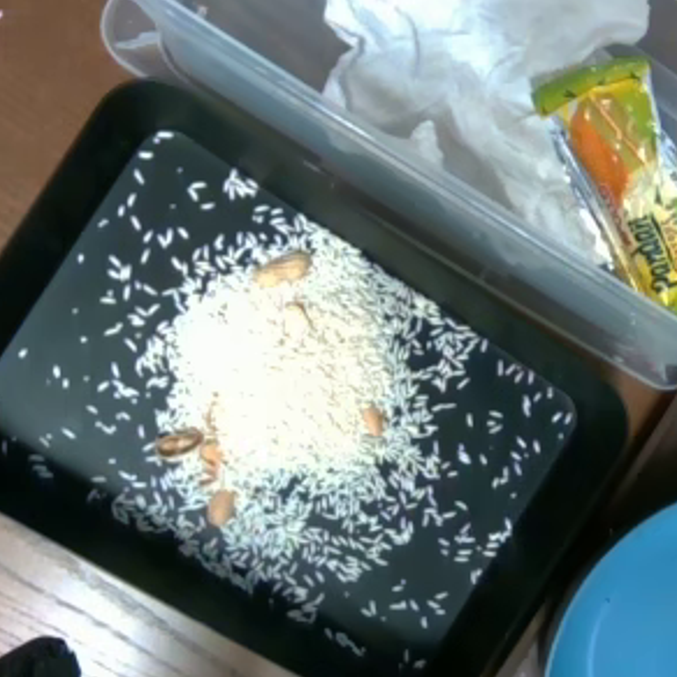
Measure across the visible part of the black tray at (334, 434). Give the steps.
Actual size ≈ 29.7 cm
Opposite edges: (8, 248), (558, 562)
Apparent size = sqrt((558 - 8)^2 + (562 - 248)^2) = 633 px
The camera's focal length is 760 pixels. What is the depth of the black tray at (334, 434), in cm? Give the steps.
Depth = focal length * actual size / apparent size = 760 * 29.7 / 633 = 35.7 cm
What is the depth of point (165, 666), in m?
0.361
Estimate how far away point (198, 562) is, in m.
0.358
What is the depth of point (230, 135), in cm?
34.3
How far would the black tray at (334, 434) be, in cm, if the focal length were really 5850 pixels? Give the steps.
Depth = focal length * actual size / apparent size = 5850 * 29.7 / 633 = 274.5 cm
